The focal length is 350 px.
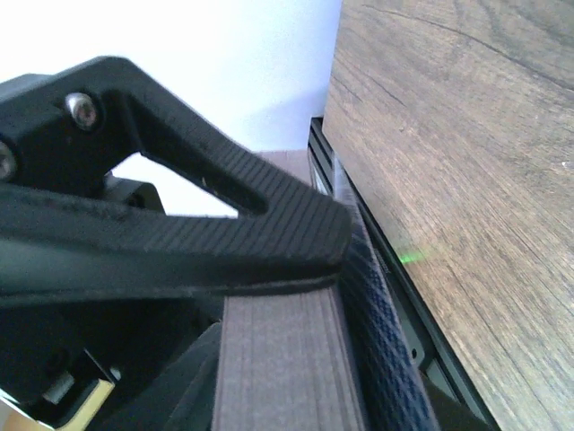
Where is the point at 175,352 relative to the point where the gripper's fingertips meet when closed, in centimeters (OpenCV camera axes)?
(-3.9, 1.2, 2.4)

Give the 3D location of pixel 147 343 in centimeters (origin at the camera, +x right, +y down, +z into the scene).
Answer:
(-4.9, 4.5, 12.3)

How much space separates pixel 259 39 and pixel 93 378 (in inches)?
18.51

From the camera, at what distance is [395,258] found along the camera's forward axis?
0.334 m

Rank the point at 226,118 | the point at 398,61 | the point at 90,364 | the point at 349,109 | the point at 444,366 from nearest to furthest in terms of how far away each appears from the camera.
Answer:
the point at 90,364 < the point at 444,366 < the point at 398,61 < the point at 349,109 < the point at 226,118

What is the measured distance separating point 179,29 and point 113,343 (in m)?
0.449

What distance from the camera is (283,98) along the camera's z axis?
541mm

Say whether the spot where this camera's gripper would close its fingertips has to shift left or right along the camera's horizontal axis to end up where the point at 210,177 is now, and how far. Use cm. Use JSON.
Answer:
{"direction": "left", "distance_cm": 1.8}

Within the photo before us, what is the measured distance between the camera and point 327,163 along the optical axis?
1.662 feet

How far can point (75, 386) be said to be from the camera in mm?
109

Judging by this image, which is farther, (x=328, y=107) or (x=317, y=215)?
(x=328, y=107)

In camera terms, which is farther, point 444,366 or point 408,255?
point 408,255

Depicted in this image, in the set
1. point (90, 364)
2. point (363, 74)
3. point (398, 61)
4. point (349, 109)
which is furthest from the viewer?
point (349, 109)

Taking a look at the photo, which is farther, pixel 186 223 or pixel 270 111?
pixel 270 111

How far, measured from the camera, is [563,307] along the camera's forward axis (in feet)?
0.560

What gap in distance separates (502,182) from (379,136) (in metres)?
0.157

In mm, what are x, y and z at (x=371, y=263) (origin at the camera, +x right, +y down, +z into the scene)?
(18, 10, 73)

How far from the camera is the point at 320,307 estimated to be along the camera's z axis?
0.056 m

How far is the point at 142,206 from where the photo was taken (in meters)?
0.118

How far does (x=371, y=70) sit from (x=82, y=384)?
348 millimetres

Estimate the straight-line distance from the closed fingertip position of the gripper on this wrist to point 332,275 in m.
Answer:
0.044

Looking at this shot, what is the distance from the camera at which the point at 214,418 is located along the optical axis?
0.044 m

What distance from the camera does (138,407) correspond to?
2.12 inches

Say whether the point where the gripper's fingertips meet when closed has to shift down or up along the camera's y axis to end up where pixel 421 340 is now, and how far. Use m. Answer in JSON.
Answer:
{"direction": "down", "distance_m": 0.067}

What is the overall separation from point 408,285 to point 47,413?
27.5 centimetres

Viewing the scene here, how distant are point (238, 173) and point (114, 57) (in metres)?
0.050

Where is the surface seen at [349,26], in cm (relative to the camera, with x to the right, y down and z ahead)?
(7.3, -21.5, 39.5)
